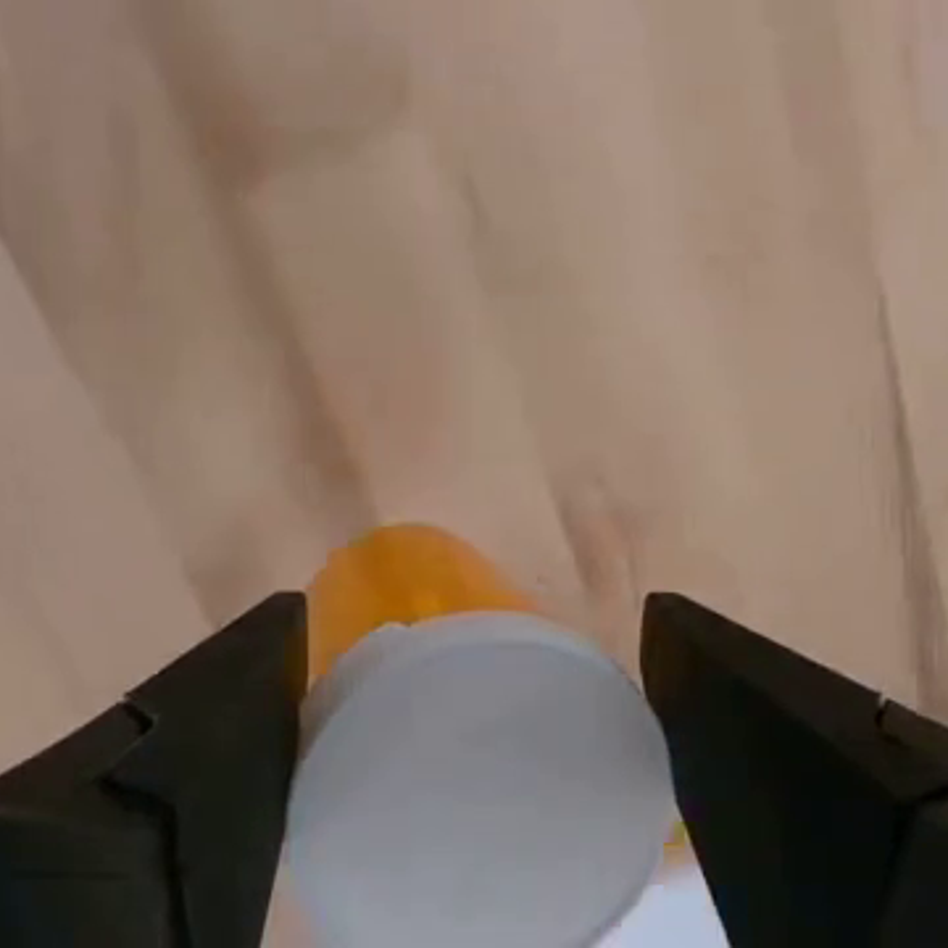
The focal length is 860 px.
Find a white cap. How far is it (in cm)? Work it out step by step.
Position in the image: (483, 791)
Endpoints: (296, 780), (670, 780)
Size in the image = 670 − 296 = 374 px
True size ≈ 4.1 cm
Depth = focal length × true size ÷ size in the image = 860 × 4.1 ÷ 374 = 9.4 cm
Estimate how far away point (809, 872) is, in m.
0.07
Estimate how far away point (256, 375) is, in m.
0.20
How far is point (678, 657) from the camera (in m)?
0.10
